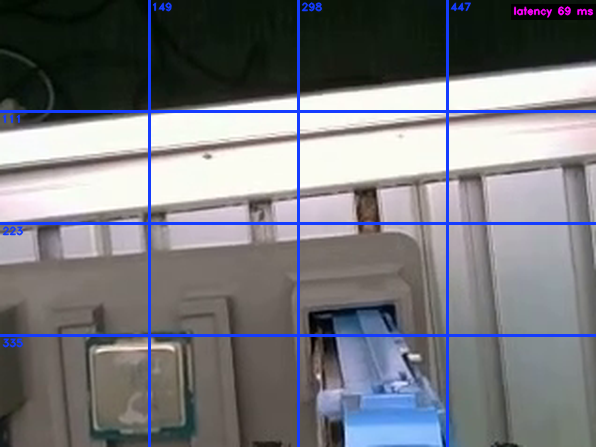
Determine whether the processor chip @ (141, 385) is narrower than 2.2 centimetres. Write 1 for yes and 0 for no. 0
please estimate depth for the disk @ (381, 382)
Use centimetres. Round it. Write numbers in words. Sixteen centimetres
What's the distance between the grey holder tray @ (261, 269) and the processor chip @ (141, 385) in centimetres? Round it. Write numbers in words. Six centimetres
